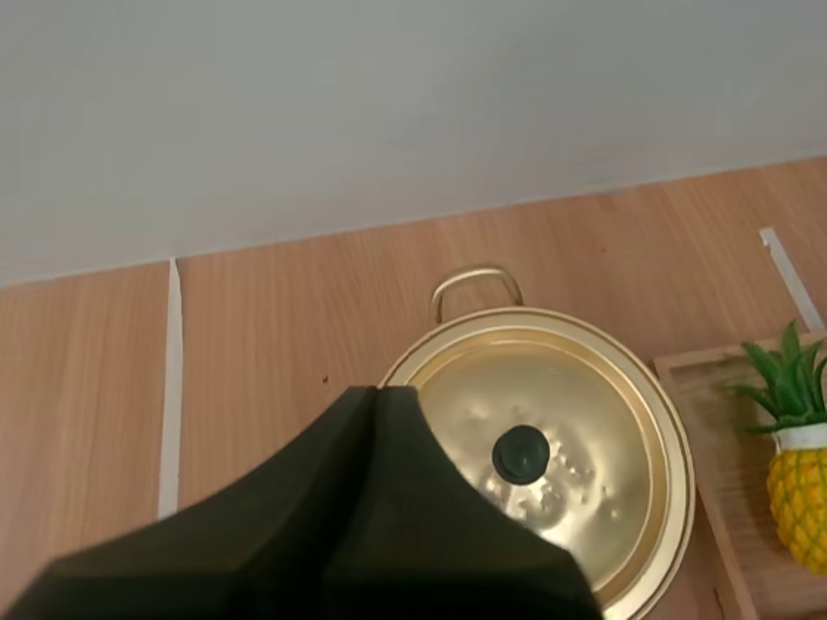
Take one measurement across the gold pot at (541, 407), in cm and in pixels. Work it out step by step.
Actual size ≈ 21.9 cm
Opposite edges: (432, 302), (684, 548)
Size in pixels = √((684 − 432)² + (548 − 302)²) = 352 px
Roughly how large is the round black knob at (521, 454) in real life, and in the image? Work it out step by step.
Actual size ≈ 2.7 cm
Opposite edges: (501, 435), (541, 474)
Size in pixels = √((541 − 501)² + (474 − 435)²) = 56 px
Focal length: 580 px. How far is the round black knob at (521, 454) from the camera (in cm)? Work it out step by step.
Depth = focal length × actual size ÷ size in pixels = 580 × 2.7 ÷ 56 = 28.0 cm
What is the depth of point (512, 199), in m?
0.460
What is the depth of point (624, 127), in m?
0.402
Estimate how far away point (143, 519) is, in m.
0.358
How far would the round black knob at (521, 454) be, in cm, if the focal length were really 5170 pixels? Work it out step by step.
Depth = focal length × actual size ÷ size in pixels = 5170 × 2.7 ÷ 56 = 249.3 cm
